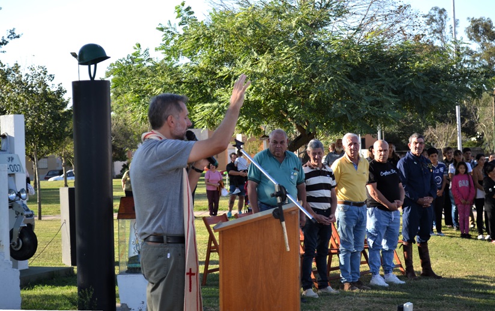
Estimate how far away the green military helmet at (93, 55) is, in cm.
550.4
